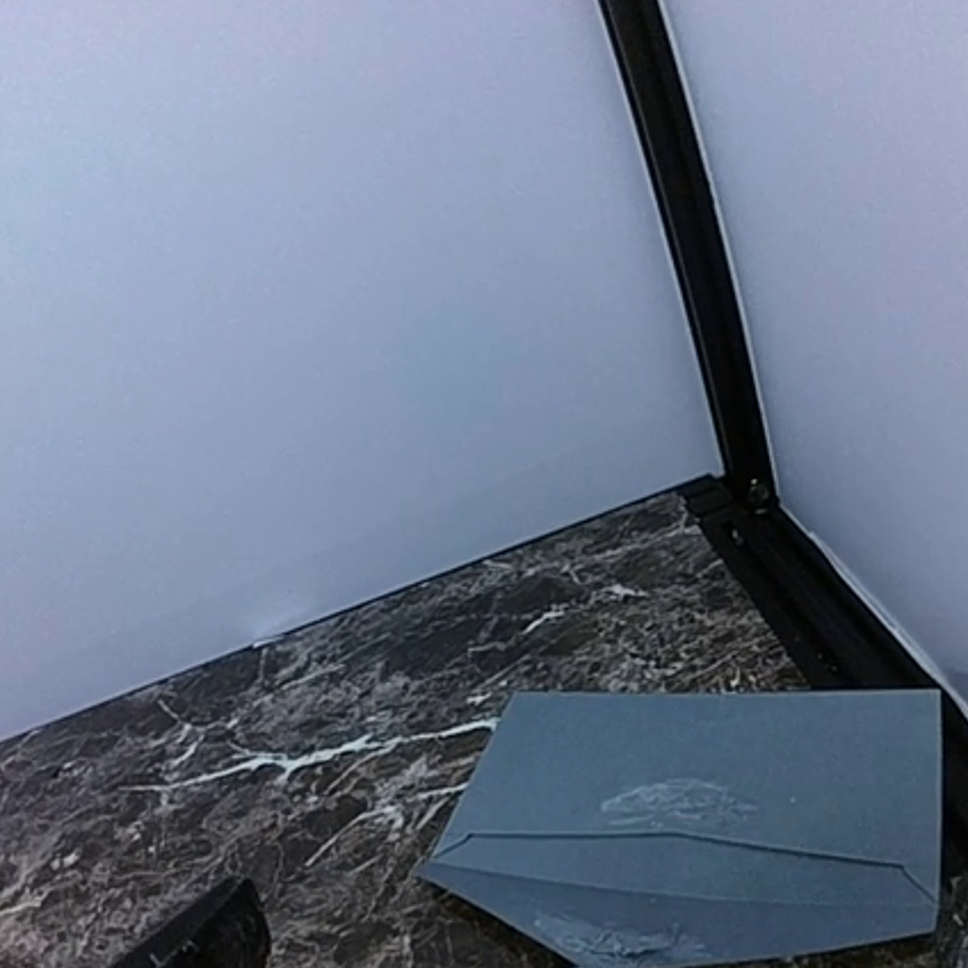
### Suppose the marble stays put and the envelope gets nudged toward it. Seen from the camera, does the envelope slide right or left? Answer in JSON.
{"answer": "left"}

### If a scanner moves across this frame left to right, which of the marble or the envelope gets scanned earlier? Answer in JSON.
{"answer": "the marble"}

